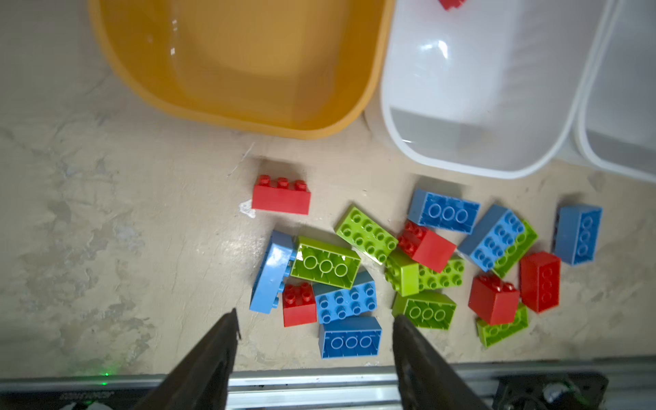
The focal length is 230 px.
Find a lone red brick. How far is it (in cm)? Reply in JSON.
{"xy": [281, 197], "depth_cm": 19.1}
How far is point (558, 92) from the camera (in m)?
0.185
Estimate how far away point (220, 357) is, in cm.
8.0
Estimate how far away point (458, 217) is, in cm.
24.0
